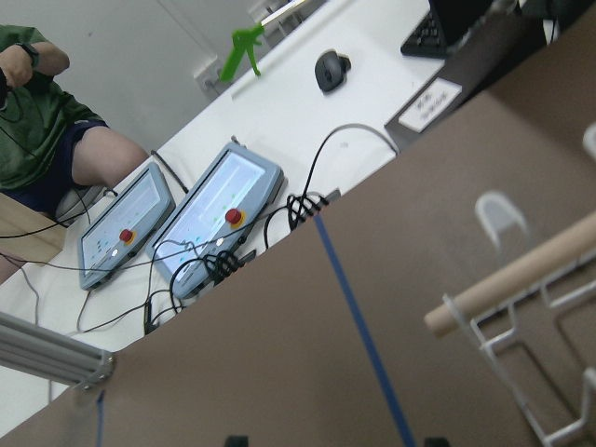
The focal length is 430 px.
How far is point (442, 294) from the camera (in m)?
0.412
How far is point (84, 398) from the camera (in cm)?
64.1
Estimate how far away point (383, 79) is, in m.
0.799
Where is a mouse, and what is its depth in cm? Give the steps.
Pixel: (331, 65)
Endpoints: (317, 83), (344, 56)
Size in the image = sqrt((344 - 317)**2 + (83 - 56)**2) = 38 px
Physical size ~ 8.0 cm
Depth = focal length * physical size / size in the image = 430 * 8.0 / 38 = 90.5 cm
